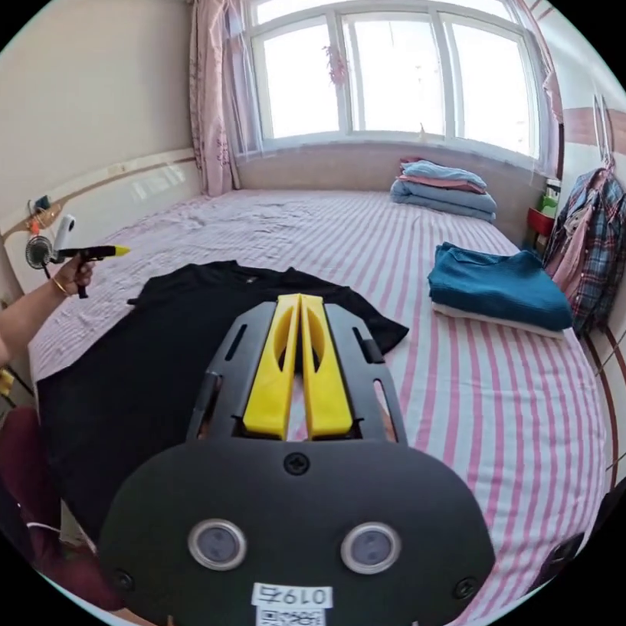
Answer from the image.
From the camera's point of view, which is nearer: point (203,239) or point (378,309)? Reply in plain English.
Point (378,309) is the nearer one.
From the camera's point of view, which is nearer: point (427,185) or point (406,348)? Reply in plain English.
Point (406,348) is the nearer one.
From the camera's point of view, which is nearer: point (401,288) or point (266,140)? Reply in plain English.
Point (401,288) is the nearer one.
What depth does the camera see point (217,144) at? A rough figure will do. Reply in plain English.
The camera is 177 cm from point (217,144).
